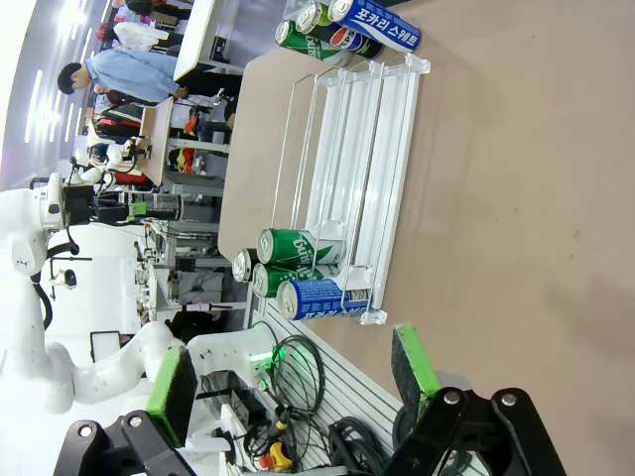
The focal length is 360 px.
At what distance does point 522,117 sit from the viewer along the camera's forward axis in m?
0.340

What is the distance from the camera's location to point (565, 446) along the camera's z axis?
0.276 metres

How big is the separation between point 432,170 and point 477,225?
0.330 ft

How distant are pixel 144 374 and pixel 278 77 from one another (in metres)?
0.862

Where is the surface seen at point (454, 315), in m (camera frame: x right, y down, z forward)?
(0.168, 0.086, 0.415)

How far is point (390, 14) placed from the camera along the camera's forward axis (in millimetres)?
413

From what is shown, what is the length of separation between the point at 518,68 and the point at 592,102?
102 mm

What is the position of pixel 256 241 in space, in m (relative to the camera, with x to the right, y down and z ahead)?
(-0.149, -0.011, 0.871)

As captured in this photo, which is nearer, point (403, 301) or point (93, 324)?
point (403, 301)

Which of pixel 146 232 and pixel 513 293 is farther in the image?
pixel 146 232

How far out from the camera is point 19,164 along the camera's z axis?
367.4cm

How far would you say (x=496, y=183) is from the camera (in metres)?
0.371

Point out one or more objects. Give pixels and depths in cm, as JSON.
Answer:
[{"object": "rack", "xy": [367, 150], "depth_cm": 54.2}]

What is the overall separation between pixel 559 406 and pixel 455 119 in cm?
35.9

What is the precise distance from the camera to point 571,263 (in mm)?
297

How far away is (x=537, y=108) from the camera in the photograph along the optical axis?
0.323 m

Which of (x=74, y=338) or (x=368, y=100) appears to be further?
(x=74, y=338)

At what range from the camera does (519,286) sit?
34.7cm
